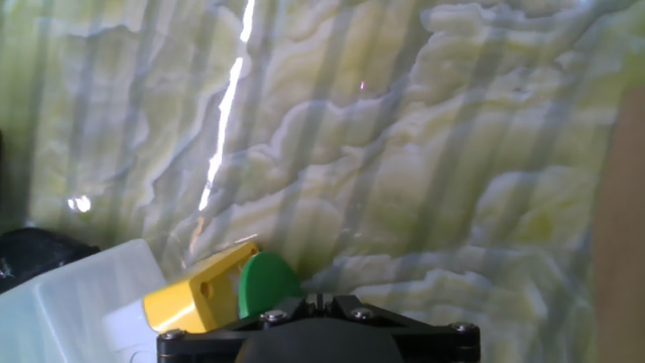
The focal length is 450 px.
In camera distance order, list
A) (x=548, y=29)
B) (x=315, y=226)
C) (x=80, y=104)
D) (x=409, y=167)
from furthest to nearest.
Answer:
(x=80, y=104)
(x=315, y=226)
(x=409, y=167)
(x=548, y=29)

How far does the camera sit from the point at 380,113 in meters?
0.251

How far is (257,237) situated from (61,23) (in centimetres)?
19.3

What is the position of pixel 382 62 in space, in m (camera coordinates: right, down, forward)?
(0.031, -0.062, 0.246)

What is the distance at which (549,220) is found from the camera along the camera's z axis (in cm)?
23.4

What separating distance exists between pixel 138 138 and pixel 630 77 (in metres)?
0.281

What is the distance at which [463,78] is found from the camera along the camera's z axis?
235 millimetres

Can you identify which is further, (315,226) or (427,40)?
(315,226)

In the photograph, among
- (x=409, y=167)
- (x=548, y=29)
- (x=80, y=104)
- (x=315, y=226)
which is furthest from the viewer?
(x=80, y=104)

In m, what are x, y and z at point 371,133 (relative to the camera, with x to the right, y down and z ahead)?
(0.026, -0.025, 0.255)

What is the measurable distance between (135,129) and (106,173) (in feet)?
0.135

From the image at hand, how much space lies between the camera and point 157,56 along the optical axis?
28.7 centimetres

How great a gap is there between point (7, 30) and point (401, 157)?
0.289 m

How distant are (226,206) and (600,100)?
0.215m

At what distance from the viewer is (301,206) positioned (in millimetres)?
275

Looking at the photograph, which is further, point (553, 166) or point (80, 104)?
point (80, 104)

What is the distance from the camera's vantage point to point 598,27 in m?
0.213

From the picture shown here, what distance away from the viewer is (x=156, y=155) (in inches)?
11.81

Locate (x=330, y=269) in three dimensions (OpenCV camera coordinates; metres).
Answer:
(0.003, 0.056, 0.277)

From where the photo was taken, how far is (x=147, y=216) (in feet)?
1.020

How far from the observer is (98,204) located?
0.322m

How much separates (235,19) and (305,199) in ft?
0.371

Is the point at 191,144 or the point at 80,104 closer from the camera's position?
the point at 191,144
